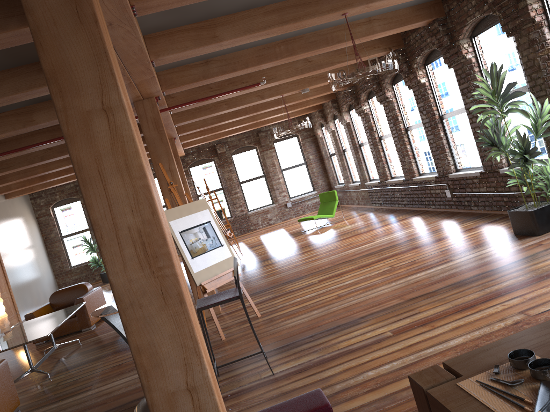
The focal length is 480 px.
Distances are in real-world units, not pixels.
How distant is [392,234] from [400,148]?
249 cm

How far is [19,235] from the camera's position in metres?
13.1

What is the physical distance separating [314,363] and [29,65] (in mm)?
3991

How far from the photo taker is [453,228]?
729 cm

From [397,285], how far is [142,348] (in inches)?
150

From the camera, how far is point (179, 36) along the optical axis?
16.6ft

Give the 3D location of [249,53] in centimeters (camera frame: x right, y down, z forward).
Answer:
(-36, -182, 665)

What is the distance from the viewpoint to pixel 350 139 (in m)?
13.0

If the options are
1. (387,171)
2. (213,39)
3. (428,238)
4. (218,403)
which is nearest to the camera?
(218,403)

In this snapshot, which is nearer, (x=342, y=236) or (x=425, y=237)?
(x=425, y=237)

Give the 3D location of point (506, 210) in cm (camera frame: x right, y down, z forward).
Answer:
(350, 40, 720)

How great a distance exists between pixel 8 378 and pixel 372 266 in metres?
4.48

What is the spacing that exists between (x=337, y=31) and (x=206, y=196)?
9835 millimetres

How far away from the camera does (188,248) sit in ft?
18.0

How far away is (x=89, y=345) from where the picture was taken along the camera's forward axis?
6938 mm

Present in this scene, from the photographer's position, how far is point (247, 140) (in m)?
15.9

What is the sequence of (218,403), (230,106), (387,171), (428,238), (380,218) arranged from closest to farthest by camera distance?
1. (218,403)
2. (428,238)
3. (230,106)
4. (380,218)
5. (387,171)

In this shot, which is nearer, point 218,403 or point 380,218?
point 218,403

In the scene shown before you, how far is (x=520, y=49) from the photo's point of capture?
594 centimetres

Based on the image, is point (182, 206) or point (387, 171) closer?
point (182, 206)

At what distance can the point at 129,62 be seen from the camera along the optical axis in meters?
4.75

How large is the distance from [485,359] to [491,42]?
19.1 feet

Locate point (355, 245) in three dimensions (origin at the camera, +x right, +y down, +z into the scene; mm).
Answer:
(1407, 1079, 8281)
